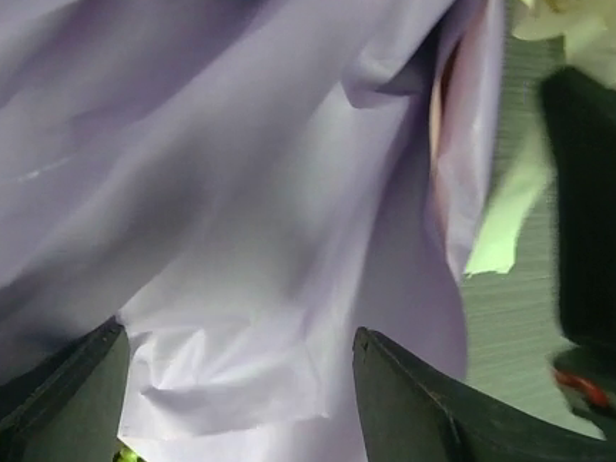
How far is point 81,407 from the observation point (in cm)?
10.3

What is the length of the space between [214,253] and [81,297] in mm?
34

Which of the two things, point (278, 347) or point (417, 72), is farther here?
point (278, 347)

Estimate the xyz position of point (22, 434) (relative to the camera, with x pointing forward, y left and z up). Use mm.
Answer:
(75, 41, -29)

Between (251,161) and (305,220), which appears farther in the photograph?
(305,220)

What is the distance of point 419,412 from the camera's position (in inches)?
3.69

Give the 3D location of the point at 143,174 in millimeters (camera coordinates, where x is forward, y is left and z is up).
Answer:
(106, 32, 11)

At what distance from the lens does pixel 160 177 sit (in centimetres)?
11.0

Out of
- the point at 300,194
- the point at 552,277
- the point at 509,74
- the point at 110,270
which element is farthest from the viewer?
the point at 552,277

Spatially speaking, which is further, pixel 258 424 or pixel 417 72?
pixel 258 424

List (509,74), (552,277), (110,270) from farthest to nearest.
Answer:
(552,277) > (509,74) > (110,270)

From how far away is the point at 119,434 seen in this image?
0.154 meters

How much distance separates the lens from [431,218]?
0.508 feet

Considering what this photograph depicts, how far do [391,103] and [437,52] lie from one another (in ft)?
0.053

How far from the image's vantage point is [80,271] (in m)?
0.112

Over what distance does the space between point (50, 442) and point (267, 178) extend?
0.235 ft

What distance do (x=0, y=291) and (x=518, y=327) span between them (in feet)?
0.936

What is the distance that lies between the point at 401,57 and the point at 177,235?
0.064 m

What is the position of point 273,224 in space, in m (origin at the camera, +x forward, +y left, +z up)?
(0.140, 0.009, 0.001)

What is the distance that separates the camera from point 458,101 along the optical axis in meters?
0.138

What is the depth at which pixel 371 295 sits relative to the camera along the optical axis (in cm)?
16.8

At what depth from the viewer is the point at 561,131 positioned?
173 millimetres

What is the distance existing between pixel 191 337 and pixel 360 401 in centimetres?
4.7
